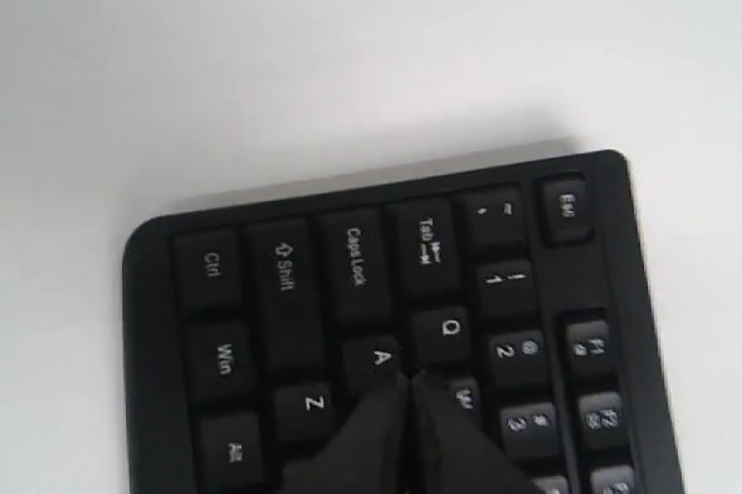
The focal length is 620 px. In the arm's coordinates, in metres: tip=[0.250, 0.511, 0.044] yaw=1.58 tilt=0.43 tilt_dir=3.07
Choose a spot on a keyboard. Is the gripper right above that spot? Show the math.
Keyboard: pixel (496, 279)
Spot straight below the gripper: (395, 407)
Offset right in the picture ≈ 0.025 m
Offset up in the picture ≈ 0.037 m
Picture right, in the arm's axes = (cos(yaw), sin(yaw)) = (cos(1.58), sin(1.58)) = (-0.009, 1.000)
Picture up, in the arm's axes = (-sin(yaw), cos(yaw)) = (-1.000, -0.009)
Move = offset right × picture right + offset up × picture up = 0.025 × (-0.009, 1.000) + 0.037 × (-1.000, -0.009) = (-0.037, 0.025) m
Goal = tip + move = (0.250, 0.511) + (-0.037, 0.025) = (0.213, 0.536) m
Distance to move = √((-0.037)² + 0.025²) = 0.045 m
Lined up (within 0.02 m)? 0.045 ≥ 0.02, so no
